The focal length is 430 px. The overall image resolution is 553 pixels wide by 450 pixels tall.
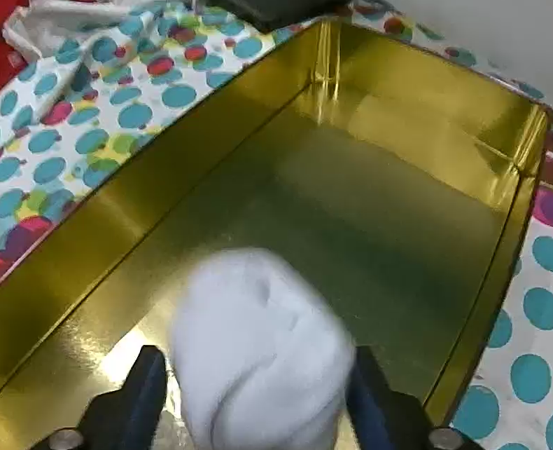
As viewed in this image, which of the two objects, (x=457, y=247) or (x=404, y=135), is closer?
(x=457, y=247)

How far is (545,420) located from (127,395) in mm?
178

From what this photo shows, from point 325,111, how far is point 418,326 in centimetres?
14.8

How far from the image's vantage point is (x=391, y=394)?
0.089 metres

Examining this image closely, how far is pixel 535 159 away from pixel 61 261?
0.752 ft

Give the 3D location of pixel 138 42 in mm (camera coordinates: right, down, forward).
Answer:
(-122, -165, 349)

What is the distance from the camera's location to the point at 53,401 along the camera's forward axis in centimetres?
15.8

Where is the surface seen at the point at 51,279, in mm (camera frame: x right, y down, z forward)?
(-94, 22, 162)

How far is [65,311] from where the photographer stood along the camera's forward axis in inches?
7.04

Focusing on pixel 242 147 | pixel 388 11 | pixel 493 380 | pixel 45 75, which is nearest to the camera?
pixel 493 380

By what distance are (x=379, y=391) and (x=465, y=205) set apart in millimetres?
162

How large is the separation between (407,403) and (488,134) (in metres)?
0.207

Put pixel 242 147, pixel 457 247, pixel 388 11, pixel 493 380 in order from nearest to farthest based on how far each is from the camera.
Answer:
pixel 493 380, pixel 457 247, pixel 242 147, pixel 388 11

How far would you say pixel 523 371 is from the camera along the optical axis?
0.557 feet

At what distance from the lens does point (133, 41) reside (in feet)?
1.131

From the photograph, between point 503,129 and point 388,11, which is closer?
point 503,129

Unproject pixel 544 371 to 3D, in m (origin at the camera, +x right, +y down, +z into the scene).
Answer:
(0.129, 0.068, 0.168)

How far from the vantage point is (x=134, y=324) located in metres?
0.182

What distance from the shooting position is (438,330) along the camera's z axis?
18.0 cm

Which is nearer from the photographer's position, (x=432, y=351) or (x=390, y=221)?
(x=432, y=351)

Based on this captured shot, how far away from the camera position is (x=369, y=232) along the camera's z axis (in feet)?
0.702

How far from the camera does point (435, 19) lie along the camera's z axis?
1.113ft
